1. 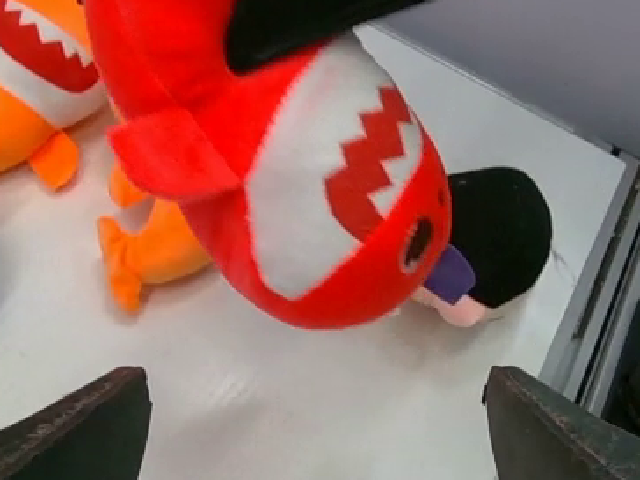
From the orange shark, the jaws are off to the right as seen in the photo.
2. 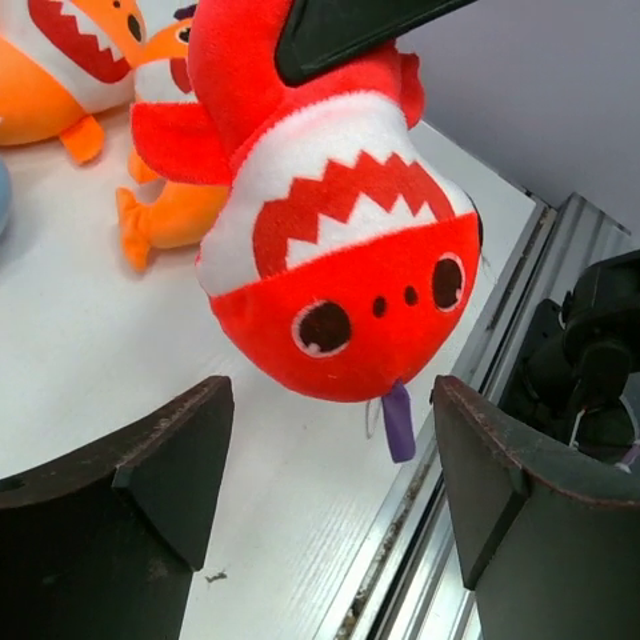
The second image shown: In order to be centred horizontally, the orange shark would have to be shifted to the right.
